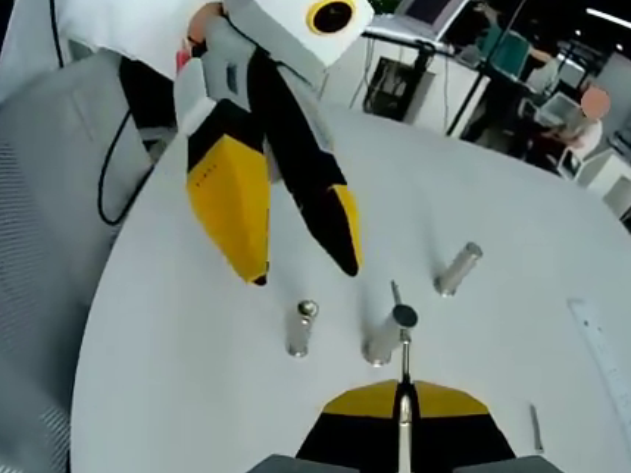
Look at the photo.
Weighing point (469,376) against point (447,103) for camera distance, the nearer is point (469,376).
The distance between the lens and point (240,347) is 0.226 m.
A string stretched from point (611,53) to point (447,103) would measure 4.554 m.
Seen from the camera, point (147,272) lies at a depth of 0.253 m.
